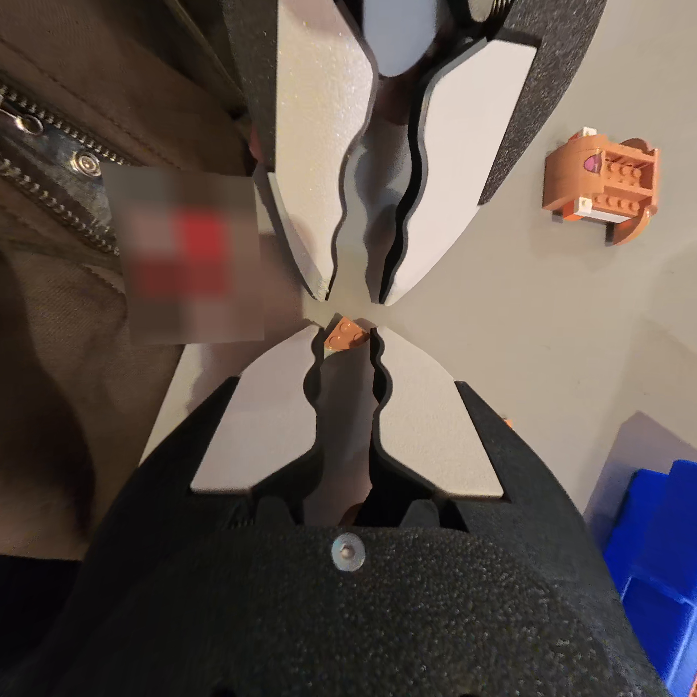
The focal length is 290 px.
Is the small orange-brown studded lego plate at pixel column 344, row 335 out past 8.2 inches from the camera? No.
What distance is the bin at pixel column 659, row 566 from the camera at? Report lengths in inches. It's roughly 6 inches from the lens.
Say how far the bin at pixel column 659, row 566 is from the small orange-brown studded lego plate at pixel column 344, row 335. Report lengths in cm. I get 19 centimeters.
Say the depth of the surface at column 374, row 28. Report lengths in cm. Its depth is about 9 centimeters.
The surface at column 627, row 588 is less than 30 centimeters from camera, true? Yes.
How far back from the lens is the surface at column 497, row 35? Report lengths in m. About 0.08 meters.
